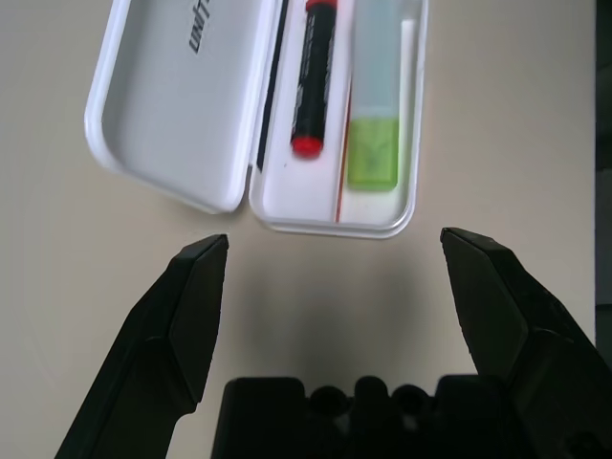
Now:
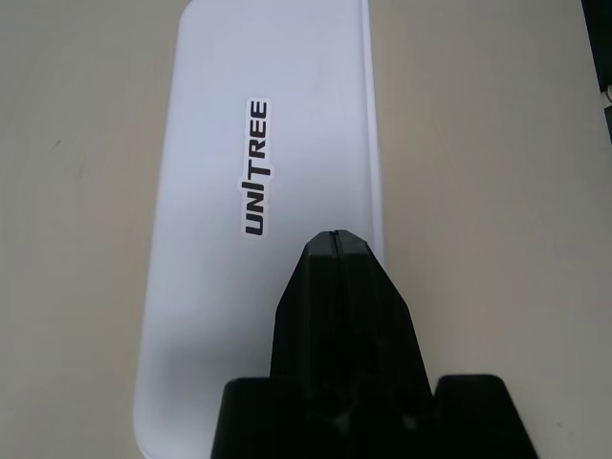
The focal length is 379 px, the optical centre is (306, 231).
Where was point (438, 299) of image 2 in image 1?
[454, 145]
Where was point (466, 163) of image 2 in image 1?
[485, 60]
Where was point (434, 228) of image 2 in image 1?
[457, 101]
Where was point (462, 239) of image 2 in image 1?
[475, 109]
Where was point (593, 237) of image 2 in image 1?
[565, 111]
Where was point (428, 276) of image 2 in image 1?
[450, 131]
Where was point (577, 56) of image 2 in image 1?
out of view
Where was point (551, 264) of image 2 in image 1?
[534, 126]
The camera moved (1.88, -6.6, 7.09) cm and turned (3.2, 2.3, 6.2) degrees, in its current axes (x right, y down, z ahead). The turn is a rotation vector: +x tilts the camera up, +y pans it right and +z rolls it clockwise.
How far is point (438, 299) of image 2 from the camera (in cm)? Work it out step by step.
Match in image 1: (454, 145)
Lens distortion: small
With the camera's turn undone = (454, 145) rotated by (-3.2, -2.3, -6.2) degrees = (426, 154)
Disparity in y = 154 - 299 = -145 px
Pixels from centre = 154 - 231 = -77 px
Depth = (focal length * move down - pixels from centre * move ahead) / disparity = (379 * (-6.6) - (-77) * 7.09) / (-145) = (-2501.4 - (-545.93)) / (-145) = -1955.47 / (-145) = 13.5 cm
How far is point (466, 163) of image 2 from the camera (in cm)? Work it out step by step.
Match in image 1: (485, 60)
Lens distortion: small
With the camera's turn undone = (485, 60) rotated by (-3.2, -2.3, -6.2) degrees = (445, 71)
Disparity in y = 71 - 163 = -92 px
Pixels from centre = 71 - 231 = -160 px
Depth = (focal length * move down - pixels from centre * move ahead) / disparity = (379 * (-6.6) - (-160) * 7.09) / (-92) = (-2501.4 - (-1134.4)) / (-92) = -1367 / (-92) = 14.9 cm
